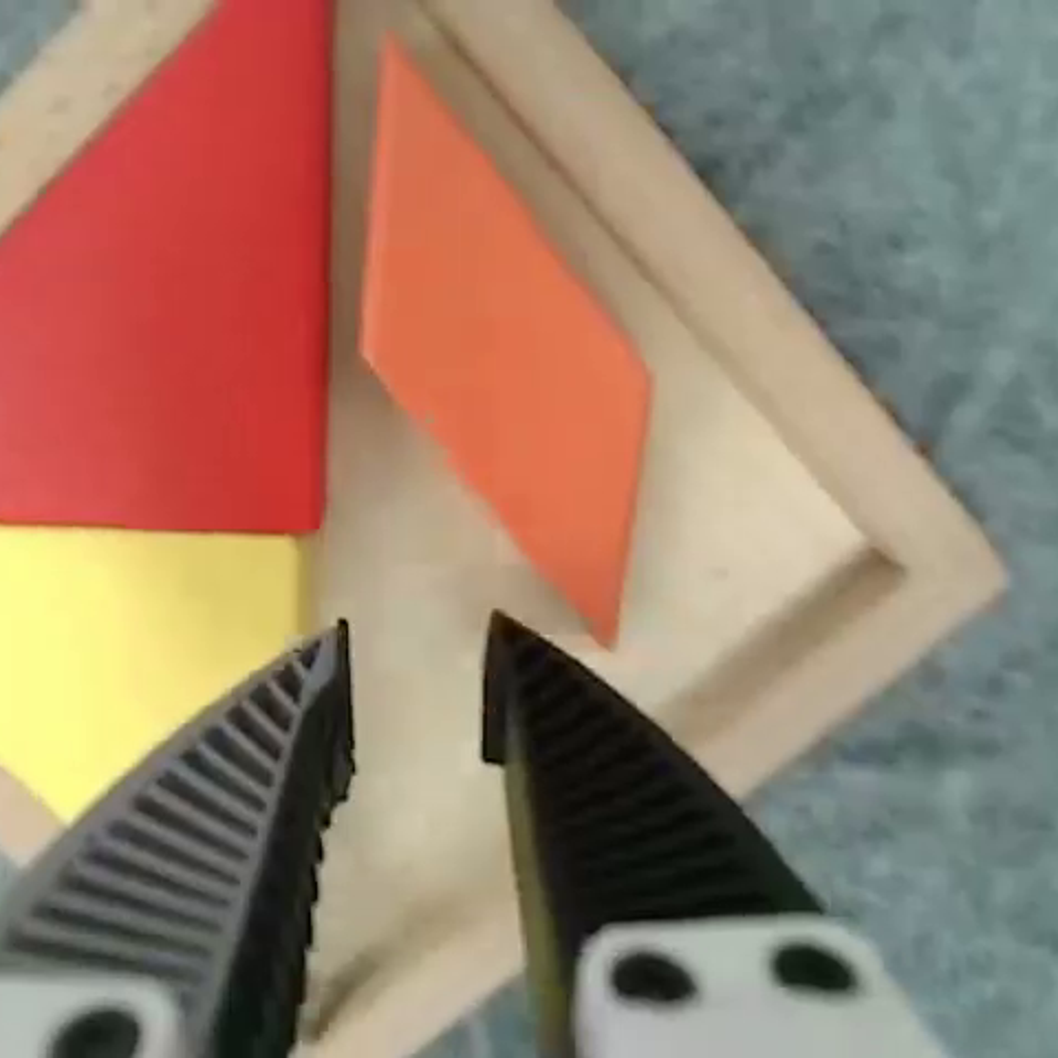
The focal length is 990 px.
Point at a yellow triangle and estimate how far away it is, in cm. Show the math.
Location: (45, 642)
Edges: (22, 784), (32, 528)
Apparent size = √((32 − 22)² + (784 − 528)²) = 256 px
Physical size ≈ 3.5 cm
Depth = focal length × physical size / apparent size = 990 × 3.5 / 256 = 13.5 cm
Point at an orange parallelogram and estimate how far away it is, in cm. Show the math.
Location: (505, 364)
Edges: (408, 412), (579, 280)
Apparent size = √((579 − 408)² + (412 − 280)²) = 216 px
Physical size ≈ 2.7 cm
Depth = focal length × physical size / apparent size = 990 × 2.7 / 216 = 12.4 cm
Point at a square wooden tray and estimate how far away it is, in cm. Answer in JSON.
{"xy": [869, 580], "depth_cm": 13.3}
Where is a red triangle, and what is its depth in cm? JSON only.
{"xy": [133, 329], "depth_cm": 12.2}
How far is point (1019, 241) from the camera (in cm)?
12.8
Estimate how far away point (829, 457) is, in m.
0.127
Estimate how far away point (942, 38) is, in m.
0.124
